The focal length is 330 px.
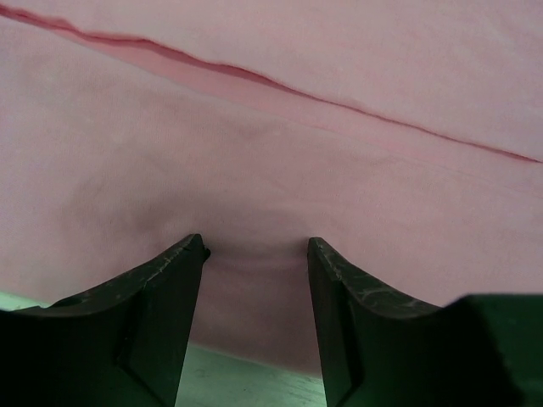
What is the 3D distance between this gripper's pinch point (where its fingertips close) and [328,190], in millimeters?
42

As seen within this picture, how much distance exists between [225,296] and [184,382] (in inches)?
1.69

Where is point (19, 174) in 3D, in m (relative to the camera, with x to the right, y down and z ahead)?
(-0.112, -0.015, 0.151)

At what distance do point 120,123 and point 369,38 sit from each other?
0.413 ft

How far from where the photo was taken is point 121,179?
147mm

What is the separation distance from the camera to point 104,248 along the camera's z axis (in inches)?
5.80

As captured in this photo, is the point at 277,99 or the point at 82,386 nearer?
the point at 82,386

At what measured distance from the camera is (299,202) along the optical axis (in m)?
0.15

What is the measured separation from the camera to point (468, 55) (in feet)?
0.54

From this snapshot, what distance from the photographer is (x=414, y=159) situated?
0.15m

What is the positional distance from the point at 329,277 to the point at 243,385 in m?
0.08

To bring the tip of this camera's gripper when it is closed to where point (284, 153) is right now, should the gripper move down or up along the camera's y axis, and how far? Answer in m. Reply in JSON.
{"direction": "up", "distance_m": 0.041}

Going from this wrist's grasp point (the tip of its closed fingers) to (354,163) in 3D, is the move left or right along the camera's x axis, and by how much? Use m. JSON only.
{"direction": "right", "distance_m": 0.046}

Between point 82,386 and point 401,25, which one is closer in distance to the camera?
point 82,386

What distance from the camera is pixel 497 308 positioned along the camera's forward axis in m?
0.03

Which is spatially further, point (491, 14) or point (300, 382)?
point (491, 14)

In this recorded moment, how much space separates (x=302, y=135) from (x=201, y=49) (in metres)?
0.06

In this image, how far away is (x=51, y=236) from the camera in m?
0.15

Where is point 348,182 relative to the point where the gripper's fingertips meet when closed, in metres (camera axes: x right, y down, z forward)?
(0.043, -0.028, 0.002)

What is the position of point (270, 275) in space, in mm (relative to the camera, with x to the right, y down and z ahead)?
(2, 31, 148)

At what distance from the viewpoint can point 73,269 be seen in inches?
5.76

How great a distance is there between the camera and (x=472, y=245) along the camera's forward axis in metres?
0.16

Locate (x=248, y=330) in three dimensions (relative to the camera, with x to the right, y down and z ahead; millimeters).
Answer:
(-7, 54, 145)

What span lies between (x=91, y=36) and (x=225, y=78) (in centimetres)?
6.7

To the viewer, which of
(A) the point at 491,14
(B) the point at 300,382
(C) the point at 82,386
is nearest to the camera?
(C) the point at 82,386

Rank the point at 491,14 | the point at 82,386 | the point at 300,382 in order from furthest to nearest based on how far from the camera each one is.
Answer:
1. the point at 491,14
2. the point at 300,382
3. the point at 82,386

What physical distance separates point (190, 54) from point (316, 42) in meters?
0.06
